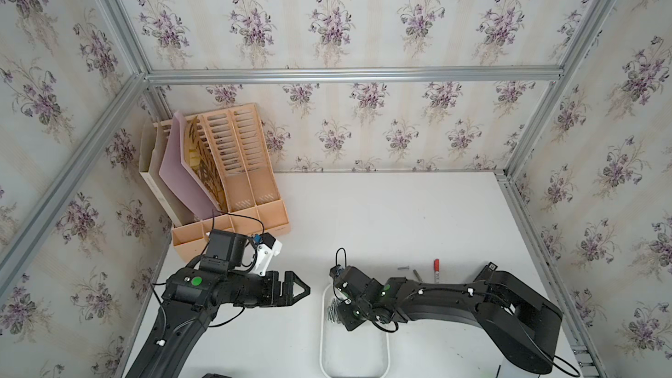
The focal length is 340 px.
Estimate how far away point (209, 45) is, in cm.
92.6
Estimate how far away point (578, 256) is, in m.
0.961
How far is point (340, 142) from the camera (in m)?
1.183
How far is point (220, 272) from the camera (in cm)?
56.5
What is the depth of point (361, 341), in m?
0.850
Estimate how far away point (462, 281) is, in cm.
95.5
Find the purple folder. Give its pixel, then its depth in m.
(175, 173), 0.860 m
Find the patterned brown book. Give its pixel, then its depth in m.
(200, 159), 0.994 m
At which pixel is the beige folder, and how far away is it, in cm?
(152, 155), 84.0 cm
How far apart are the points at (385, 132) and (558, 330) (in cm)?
81.5
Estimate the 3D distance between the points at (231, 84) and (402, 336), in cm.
87.4
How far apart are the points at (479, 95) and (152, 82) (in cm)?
97.6
